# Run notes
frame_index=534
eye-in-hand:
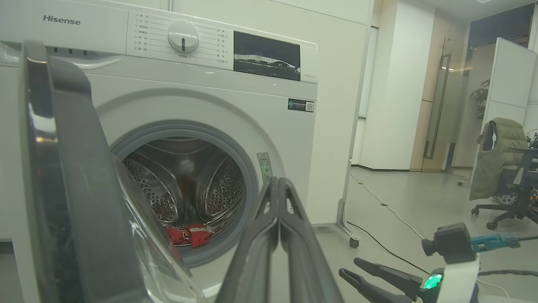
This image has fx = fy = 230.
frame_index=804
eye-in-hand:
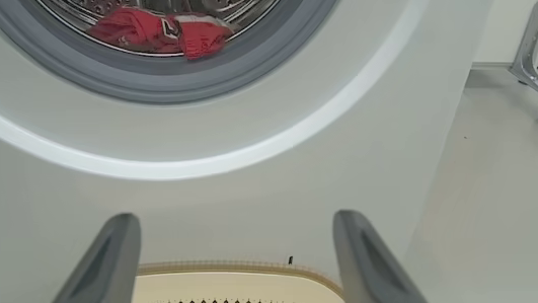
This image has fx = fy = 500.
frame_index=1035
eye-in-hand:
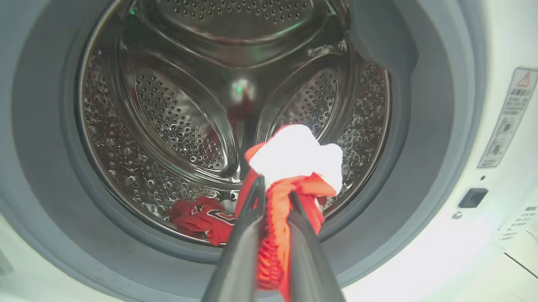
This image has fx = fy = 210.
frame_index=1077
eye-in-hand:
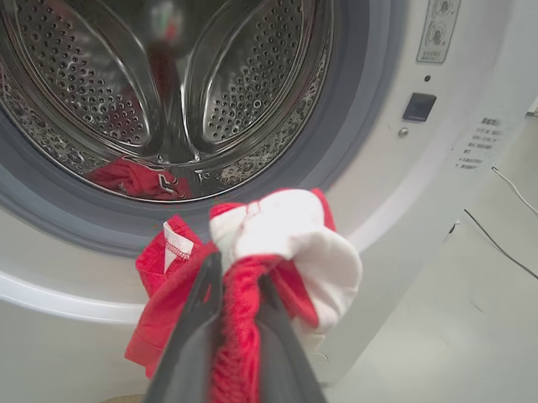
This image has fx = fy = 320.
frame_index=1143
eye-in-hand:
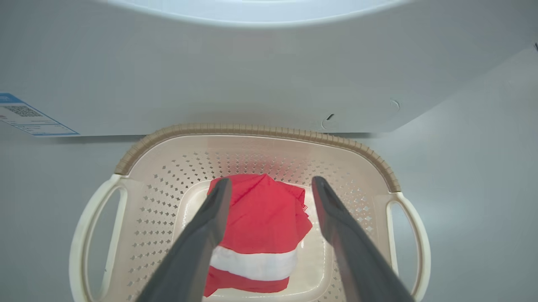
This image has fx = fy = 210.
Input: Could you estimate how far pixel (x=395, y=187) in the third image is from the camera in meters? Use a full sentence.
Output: From where the picture was taken, pixel (x=395, y=187) in the third image is about 0.159 m away.
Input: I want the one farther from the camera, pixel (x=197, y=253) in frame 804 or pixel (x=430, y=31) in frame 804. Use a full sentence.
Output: Between pixel (x=197, y=253) in frame 804 and pixel (x=430, y=31) in frame 804, the more distant from the lens is pixel (x=197, y=253) in frame 804.
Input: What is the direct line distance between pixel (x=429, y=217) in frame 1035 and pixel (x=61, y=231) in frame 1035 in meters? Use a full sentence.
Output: A string stretched from pixel (x=429, y=217) in frame 1035 to pixel (x=61, y=231) in frame 1035 would measure 0.305 m.
